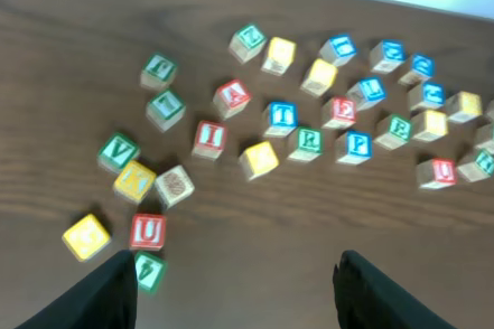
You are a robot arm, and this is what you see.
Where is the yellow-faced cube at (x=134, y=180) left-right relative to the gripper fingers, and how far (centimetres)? 9.7 cm left
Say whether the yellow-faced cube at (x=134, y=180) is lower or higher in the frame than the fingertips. higher
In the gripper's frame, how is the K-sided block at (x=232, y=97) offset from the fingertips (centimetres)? 0.1 cm left / 6.5 cm down / 32.4 cm forward
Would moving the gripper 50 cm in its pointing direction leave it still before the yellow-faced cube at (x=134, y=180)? no
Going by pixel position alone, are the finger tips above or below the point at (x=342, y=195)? below
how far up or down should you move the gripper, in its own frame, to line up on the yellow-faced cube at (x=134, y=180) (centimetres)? 12.0 cm down
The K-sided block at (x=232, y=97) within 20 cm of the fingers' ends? no
